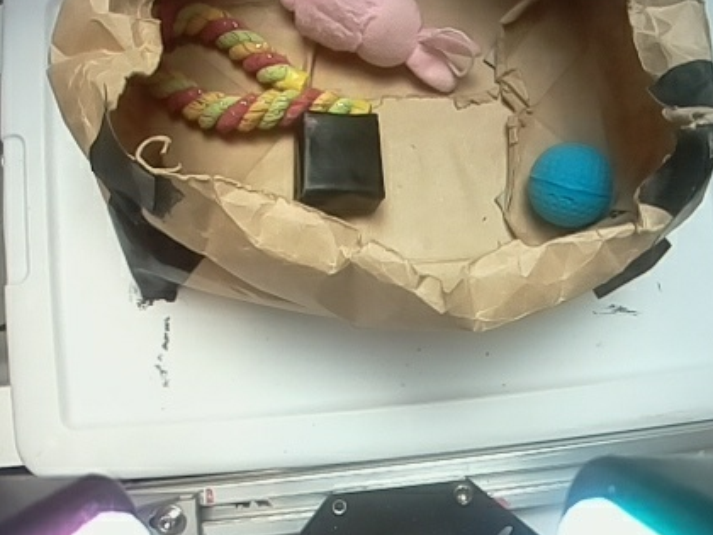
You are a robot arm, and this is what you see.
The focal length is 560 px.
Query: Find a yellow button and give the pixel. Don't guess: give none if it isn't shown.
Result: none
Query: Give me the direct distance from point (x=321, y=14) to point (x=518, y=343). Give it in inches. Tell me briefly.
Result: The direct distance between point (x=321, y=14) and point (x=518, y=343) works out to 8.0 inches.
